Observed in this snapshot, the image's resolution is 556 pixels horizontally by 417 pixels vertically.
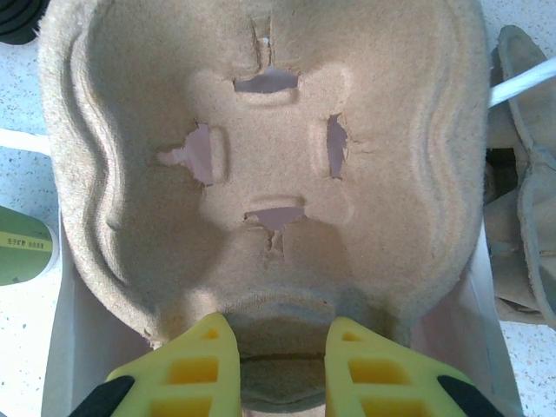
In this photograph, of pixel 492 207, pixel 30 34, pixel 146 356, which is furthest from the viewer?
pixel 30 34

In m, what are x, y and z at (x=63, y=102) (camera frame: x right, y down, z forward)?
(-0.050, -0.026, 0.078)

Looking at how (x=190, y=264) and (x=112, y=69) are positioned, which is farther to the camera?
(x=190, y=264)

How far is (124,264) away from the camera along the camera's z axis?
91 millimetres

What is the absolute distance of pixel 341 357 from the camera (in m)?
0.07

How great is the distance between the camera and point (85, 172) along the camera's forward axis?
8.3 centimetres

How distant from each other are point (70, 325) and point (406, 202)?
0.370 ft

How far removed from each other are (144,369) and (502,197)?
25.2 centimetres

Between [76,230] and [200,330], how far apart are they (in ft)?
0.13

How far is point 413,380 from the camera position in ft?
0.20

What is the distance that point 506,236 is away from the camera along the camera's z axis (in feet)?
0.73

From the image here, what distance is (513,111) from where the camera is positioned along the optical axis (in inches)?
8.58

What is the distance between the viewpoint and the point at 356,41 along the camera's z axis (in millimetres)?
92

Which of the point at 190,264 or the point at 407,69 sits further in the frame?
the point at 190,264

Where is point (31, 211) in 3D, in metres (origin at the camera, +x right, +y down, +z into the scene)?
(-0.260, 0.000, 0.354)

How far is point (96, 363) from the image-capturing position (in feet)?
0.41

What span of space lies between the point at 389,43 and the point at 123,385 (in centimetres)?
9.7
